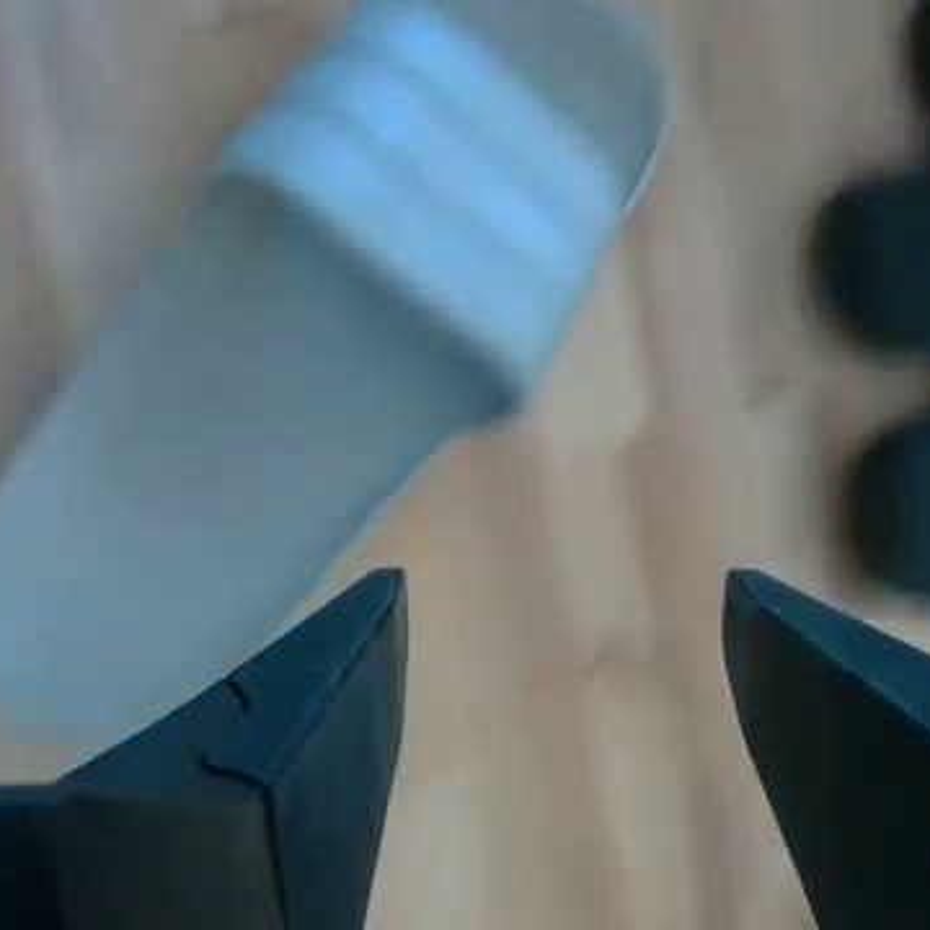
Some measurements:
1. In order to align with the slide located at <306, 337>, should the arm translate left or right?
left
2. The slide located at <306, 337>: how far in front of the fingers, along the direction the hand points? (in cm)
15.3 cm
